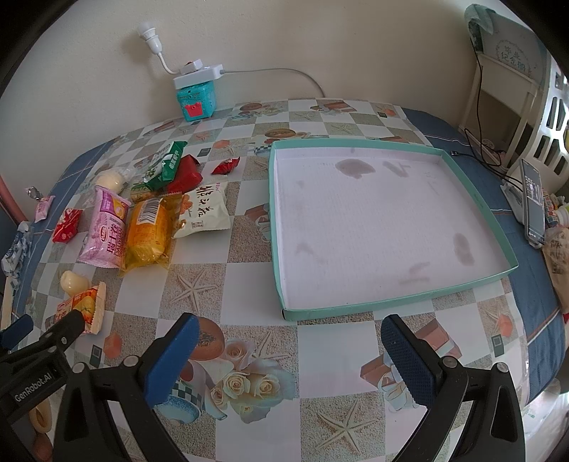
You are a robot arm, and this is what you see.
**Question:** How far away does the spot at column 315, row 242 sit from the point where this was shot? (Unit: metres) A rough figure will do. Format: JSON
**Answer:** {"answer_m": 0.22}

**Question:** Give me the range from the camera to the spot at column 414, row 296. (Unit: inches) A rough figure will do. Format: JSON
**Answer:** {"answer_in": 6}

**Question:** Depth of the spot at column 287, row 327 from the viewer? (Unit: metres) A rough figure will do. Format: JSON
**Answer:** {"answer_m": 0.17}

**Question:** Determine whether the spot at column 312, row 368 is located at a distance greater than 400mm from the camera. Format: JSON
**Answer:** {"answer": false}

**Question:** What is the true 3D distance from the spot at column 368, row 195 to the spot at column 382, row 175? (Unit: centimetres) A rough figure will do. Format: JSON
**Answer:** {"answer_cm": 6}

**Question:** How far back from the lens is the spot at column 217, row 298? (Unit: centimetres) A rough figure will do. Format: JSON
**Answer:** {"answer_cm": 19}

